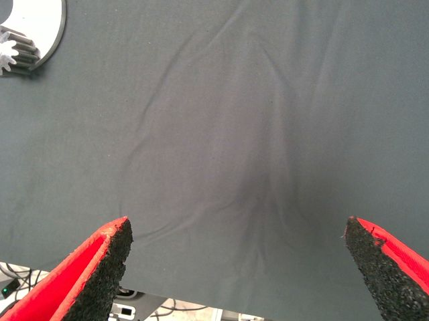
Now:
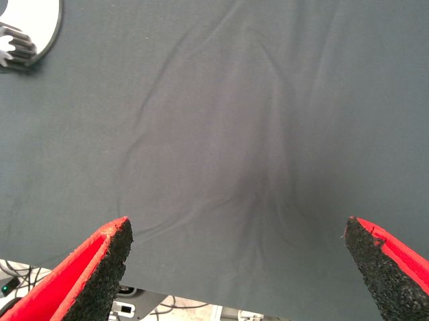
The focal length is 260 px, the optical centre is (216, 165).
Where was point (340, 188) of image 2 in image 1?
[342, 192]
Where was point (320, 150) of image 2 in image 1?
[321, 154]
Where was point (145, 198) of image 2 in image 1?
[147, 201]
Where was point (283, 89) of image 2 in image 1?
[285, 94]
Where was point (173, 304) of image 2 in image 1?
[174, 306]
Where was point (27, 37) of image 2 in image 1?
[31, 41]
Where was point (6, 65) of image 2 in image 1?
[10, 69]
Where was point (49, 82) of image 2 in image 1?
[53, 86]
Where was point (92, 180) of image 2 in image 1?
[95, 183]
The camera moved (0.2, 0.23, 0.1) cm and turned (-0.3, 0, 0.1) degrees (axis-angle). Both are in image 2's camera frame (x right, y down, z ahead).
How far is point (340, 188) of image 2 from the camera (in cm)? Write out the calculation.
Same point in image 1: (342, 192)
Lens distortion: small
Corrected for the turn = (342, 192) rotated by (0.3, 0, -0.1) degrees = (342, 190)
Disparity in x = 342 - 340 = 2 px, too small to triangulate
Depth ≈ 28.2 cm
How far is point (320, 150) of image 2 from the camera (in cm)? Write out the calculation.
Same point in image 1: (321, 154)
Lens distortion: small
Corrected for the turn = (321, 154) rotated by (0.3, 0, -0.1) degrees = (321, 152)
Disparity in y = 152 - 150 = 2 px, too small to triangulate
Depth ≈ 27.3 cm
